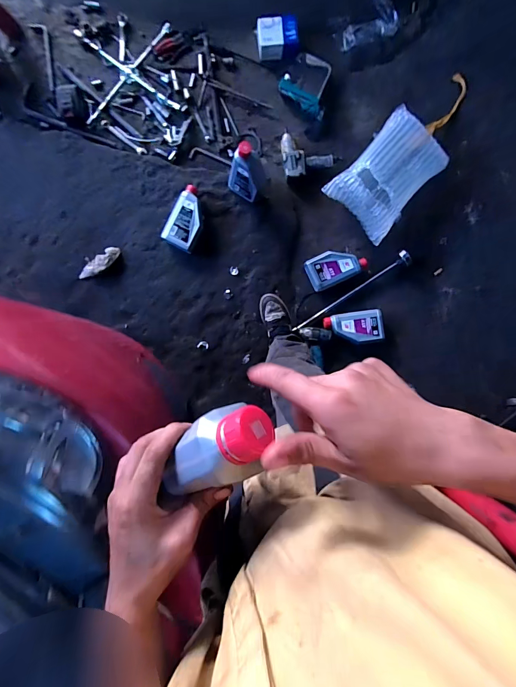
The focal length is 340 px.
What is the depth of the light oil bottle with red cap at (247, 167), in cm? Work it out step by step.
Edges: (251, 143), (240, 198)
True size across the view ≈ 19.6 cm
Apparent size = sqrt((251 - 240)^2 + (198 - 143)^2) = 56 px
Depth = focal length * true size / apparent size = 340 * 19.6 / 56 = 119.0 cm
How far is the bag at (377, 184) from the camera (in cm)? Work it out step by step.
Edges: (426, 128), (349, 211)
True size across the view ≈ 42.2 cm
Apparent size = sqrt((426 - 349)^2 + (211 - 128)^2) = 113 px
Depth = focal length * true size / apparent size = 340 * 42.2 / 113 = 127.0 cm
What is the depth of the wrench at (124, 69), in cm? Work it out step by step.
Edges: (77, 28), (91, 125)
True size across the view ≈ 37.3 cm
Apparent size = sqrt((91 - 77)^2 + (125 - 28)^2) = 98 px
Depth = focal length * true size / apparent size = 340 * 37.3 / 98 = 129.4 cm
